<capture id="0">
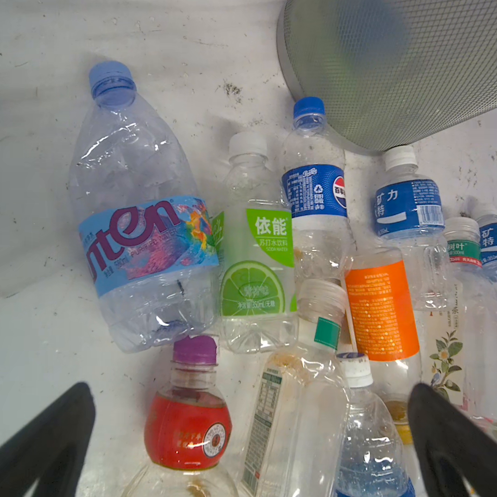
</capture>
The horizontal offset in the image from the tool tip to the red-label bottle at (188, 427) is 3.8 cm left.
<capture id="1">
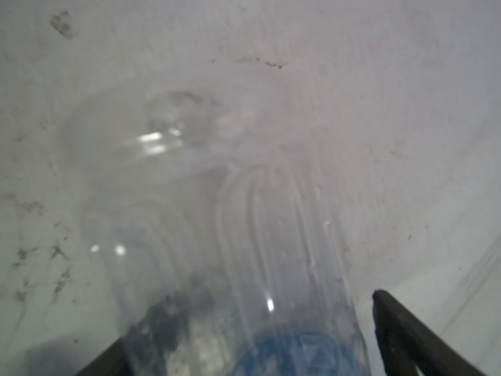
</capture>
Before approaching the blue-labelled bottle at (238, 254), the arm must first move 1.7 cm left and 1.1 cm up.
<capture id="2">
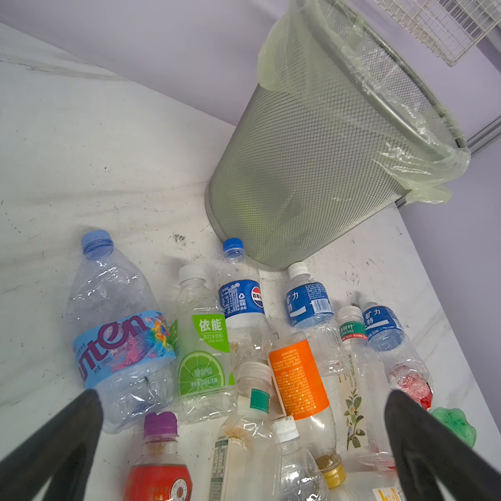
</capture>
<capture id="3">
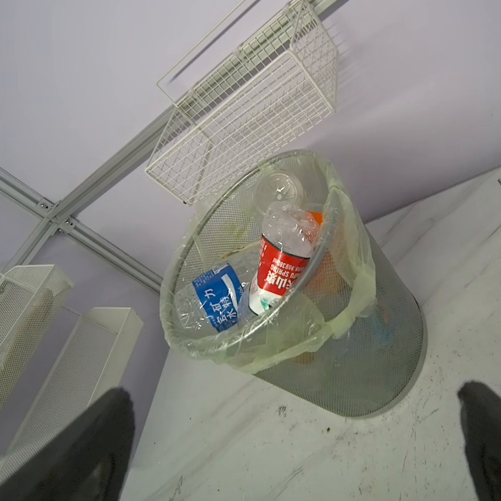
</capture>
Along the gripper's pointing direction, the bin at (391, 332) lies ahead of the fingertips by 24.6 cm.
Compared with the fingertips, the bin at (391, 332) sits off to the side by 12.4 cm right.
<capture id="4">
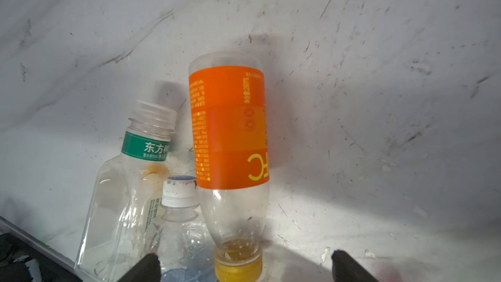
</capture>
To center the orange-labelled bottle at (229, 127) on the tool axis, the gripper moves 0.8 cm left and 4.3 cm up.
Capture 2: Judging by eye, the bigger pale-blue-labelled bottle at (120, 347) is 26.0 cm from the camera.
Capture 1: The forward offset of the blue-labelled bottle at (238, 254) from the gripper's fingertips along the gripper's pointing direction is 1.6 cm.
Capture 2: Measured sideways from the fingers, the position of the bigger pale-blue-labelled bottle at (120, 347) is 11.3 cm left.
